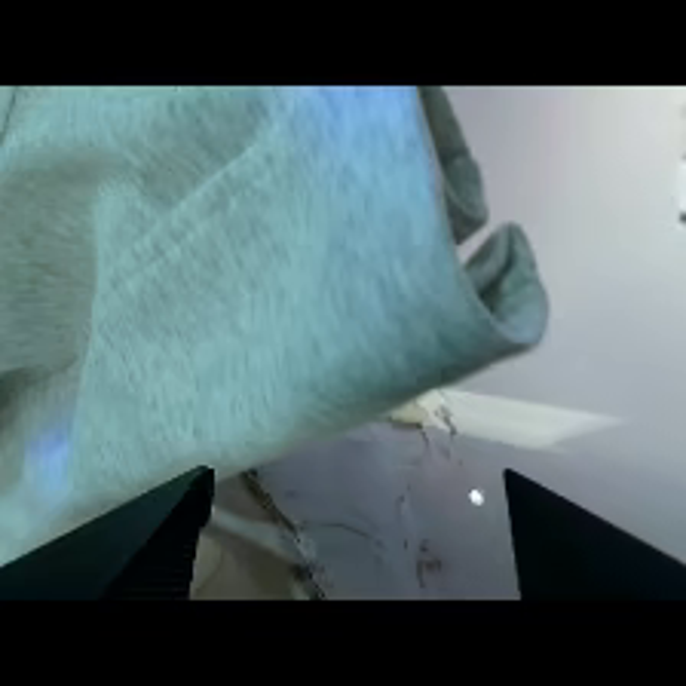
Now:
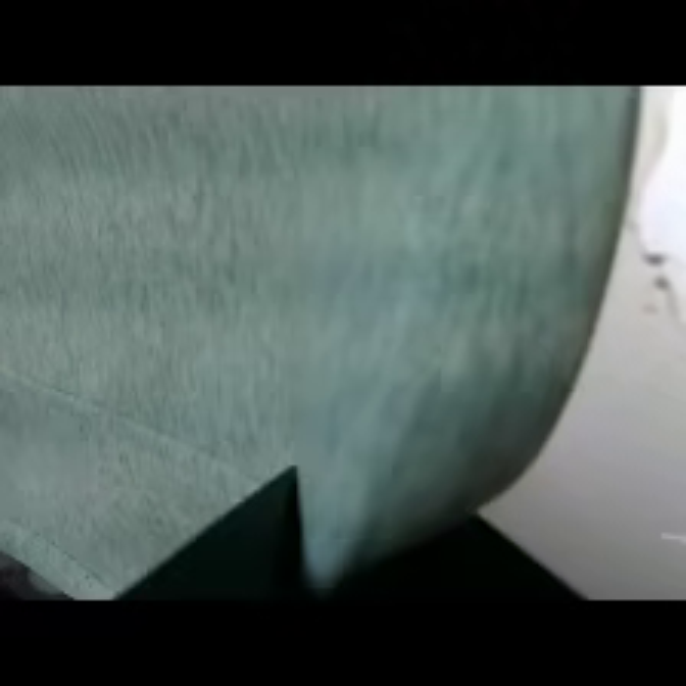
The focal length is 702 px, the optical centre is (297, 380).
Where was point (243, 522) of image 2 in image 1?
on the gripper
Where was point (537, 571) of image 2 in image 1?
on the gripper
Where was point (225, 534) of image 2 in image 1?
on the gripper
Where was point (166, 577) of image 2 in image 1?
on the gripper
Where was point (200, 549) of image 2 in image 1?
on the gripper
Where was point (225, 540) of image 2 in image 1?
on the gripper
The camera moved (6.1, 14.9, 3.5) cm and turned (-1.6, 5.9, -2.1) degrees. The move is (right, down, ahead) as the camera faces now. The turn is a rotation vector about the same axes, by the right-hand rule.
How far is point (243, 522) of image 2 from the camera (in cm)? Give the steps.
Match in image 1: it moves with the camera, so can't triangulate
Estimated depth ≈ 13.3 cm
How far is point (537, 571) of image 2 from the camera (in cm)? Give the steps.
Match in image 1: it moves with the camera, so can't triangulate
Estimated depth ≈ 11.4 cm
